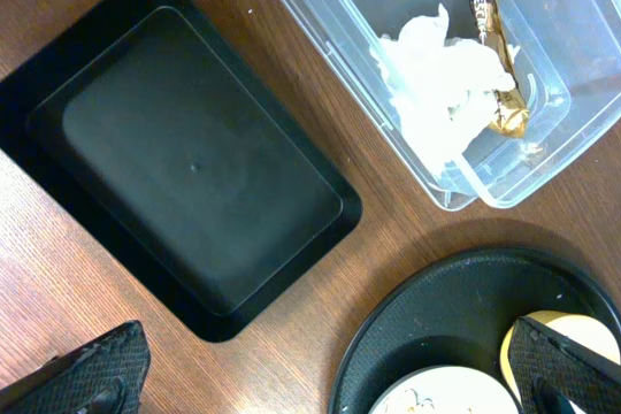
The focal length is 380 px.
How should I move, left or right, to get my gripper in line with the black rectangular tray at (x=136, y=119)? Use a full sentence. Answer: With the gripper as reference, the black rectangular tray at (x=136, y=119) sits to the left.
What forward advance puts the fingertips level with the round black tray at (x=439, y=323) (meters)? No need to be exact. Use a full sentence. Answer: Along the gripper's pointing direction, the round black tray at (x=439, y=323) lies ahead of the fingertips by 0.23 meters.
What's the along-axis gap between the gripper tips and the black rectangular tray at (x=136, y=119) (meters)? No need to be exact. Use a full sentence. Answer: Along where the gripper points, the separation between its tips and the black rectangular tray at (x=136, y=119) is 0.26 meters.
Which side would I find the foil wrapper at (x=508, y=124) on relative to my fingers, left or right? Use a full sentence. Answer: To center on the foil wrapper at (x=508, y=124), the arm must translate right.
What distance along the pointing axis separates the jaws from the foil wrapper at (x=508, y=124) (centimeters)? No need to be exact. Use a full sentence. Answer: The axial distance from the jaws to the foil wrapper at (x=508, y=124) is 30 centimeters.
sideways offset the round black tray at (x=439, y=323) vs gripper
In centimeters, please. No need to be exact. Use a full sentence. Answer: To line the gripper up with the round black tray at (x=439, y=323), it needs to move 11 centimeters to the right.
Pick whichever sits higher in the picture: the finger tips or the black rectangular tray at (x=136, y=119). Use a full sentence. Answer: The black rectangular tray at (x=136, y=119) is higher in the picture.
